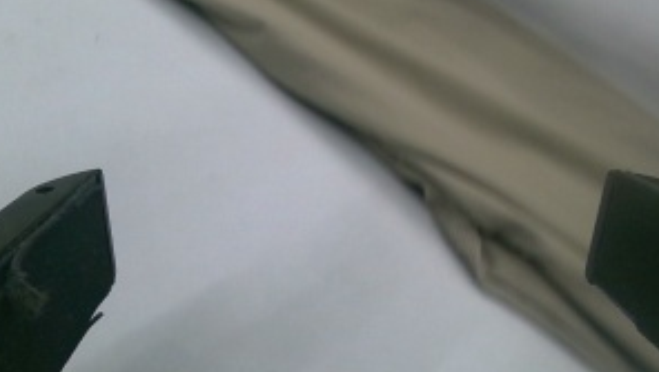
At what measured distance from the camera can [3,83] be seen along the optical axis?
15.4 cm

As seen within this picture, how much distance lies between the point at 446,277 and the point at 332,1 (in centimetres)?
14.7

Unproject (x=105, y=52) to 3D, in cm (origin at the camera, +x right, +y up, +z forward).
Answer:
(-8.5, 5.1, 17.8)

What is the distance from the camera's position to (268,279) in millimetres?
139

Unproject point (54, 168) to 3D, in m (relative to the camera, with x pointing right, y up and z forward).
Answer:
(-0.083, 0.005, 0.140)

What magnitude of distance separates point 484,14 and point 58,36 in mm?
220

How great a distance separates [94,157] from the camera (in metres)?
0.147

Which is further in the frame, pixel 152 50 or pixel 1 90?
pixel 152 50

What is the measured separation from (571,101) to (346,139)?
0.432ft

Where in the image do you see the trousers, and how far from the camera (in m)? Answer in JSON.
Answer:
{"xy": [448, 121], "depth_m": 0.210}

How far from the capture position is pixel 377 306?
144mm

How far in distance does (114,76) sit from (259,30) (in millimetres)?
66

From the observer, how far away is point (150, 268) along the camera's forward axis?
0.425ft

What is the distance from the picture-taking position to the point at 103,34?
184 mm

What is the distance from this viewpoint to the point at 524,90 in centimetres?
24.1

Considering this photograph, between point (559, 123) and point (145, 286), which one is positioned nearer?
point (145, 286)

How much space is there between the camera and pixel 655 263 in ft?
0.275

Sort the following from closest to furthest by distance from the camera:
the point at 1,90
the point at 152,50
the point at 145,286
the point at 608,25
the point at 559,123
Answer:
the point at 145,286, the point at 1,90, the point at 152,50, the point at 559,123, the point at 608,25
